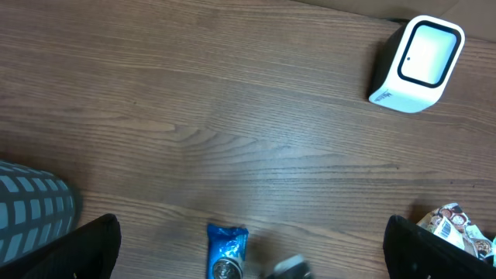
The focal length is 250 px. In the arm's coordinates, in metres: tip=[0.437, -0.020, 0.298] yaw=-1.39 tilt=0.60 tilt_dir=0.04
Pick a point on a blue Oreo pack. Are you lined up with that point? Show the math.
Blue Oreo pack: pixel (228, 239)
Going straight down, the gripper lands at: (229, 188)
Offset right in the image: about -0.001 m
Offset up in the image: about -0.071 m
Image right, in the arm's axes = (cos(yaw), sin(yaw)) = (cos(-1.39), sin(-1.39)) = (0.180, -0.984)
Image up, in the arm's axes = (-sin(yaw), cos(yaw)) = (0.984, 0.180)
Move = offset right * image right + offset up * image up = -0.001 * (0.180, -0.984) + (-0.071) * (0.984, 0.180) = (-0.070, -0.012) m
Target = tip + move = (0.437, -0.020) + (-0.070, -0.012) = (0.367, -0.032) m
Length of the move = sqrt((-0.070)^2 + (-0.012)^2) = 0.071 m
Lined up (within 0.02 m)? 0.071 >= 0.02, so no
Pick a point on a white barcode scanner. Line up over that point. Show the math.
White barcode scanner: pixel (419, 55)
Going straight down, the gripper lands at: (229, 188)
Offset right in the image: about 0.271 m
Offset up in the image: about 0.194 m
Image right, in the arm's axes = (cos(yaw), sin(yaw)) = (cos(-1.39), sin(-1.39)) = (0.180, -0.984)
Image up, in the arm's axes = (-sin(yaw), cos(yaw)) = (0.984, 0.180)
Move = offset right * image right + offset up * image up = 0.271 * (0.180, -0.984) + 0.194 * (0.984, 0.180) = (0.240, -0.232) m
Target = tip + move = (0.437, -0.020) + (0.240, -0.232) = (0.677, -0.252) m
Length of the move = sqrt(0.240^2 + (-0.232)^2) = 0.334 m
Lined up before moving (within 0.02 m)? 0.334 >= 0.02, so no
